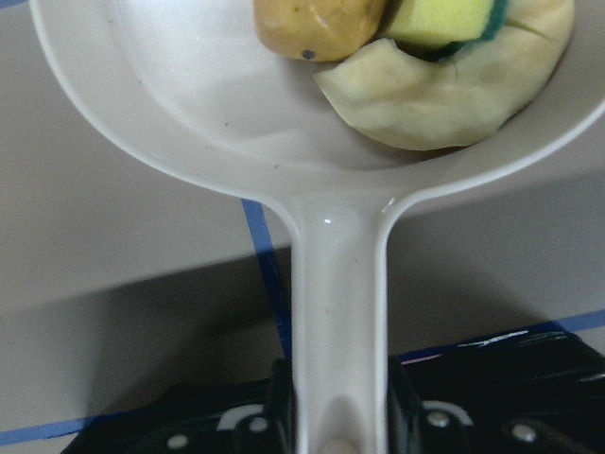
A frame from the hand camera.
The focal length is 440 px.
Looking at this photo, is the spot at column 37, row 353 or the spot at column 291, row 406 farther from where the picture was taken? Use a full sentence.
For the spot at column 37, row 353 versus the spot at column 291, row 406, the deeper object is the spot at column 37, row 353.

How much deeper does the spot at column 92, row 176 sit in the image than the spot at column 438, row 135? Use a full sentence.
The distance from the camera to the spot at column 92, row 176 minus the distance to the spot at column 438, row 135 comes out to 1.6 inches.

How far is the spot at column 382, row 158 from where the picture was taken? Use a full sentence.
Seen from the camera, the spot at column 382, row 158 lies at a depth of 7.6 inches.

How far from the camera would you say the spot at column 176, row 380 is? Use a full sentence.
The image puts the spot at column 176, row 380 at a depth of 10.2 inches.

